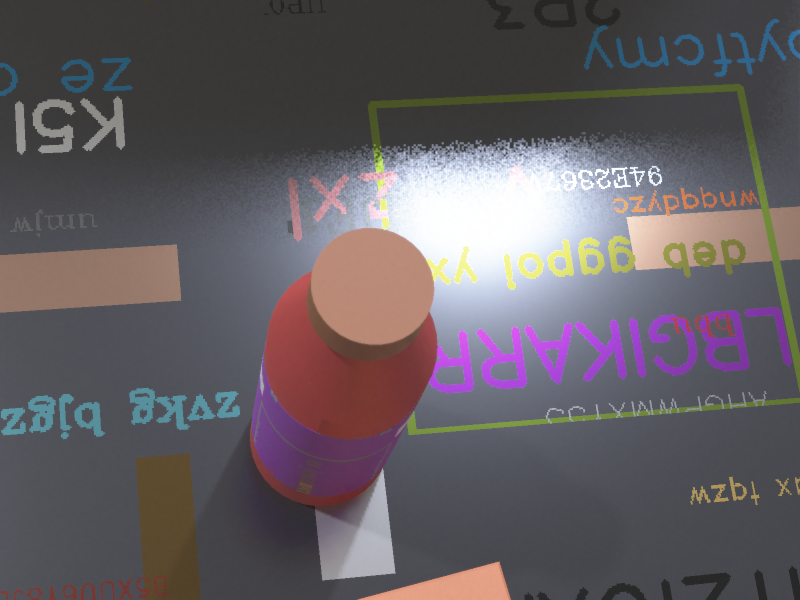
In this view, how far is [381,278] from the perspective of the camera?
0.378 m

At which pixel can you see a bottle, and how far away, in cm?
(344, 367), 39.1 cm

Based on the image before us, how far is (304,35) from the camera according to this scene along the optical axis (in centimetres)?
56.1

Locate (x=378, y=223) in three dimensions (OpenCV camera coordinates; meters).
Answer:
(-0.007, -0.026, 0.541)

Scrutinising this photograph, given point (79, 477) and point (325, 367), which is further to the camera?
point (79, 477)

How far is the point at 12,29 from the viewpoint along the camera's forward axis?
54.7 cm

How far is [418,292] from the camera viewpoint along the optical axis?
378 mm

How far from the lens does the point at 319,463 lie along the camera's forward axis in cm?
45.2

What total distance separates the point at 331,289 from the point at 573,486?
6.85 inches

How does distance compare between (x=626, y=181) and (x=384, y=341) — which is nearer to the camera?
(x=384, y=341)

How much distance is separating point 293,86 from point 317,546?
0.164 metres

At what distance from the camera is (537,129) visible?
0.562m

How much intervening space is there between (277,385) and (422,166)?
0.516 ft

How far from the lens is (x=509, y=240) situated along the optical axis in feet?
1.790

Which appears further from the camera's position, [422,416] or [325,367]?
[422,416]

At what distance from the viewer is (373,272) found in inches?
14.88

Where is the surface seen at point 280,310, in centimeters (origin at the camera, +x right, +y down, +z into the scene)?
(-3.1, 0.3, 41.2)

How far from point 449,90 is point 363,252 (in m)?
0.195
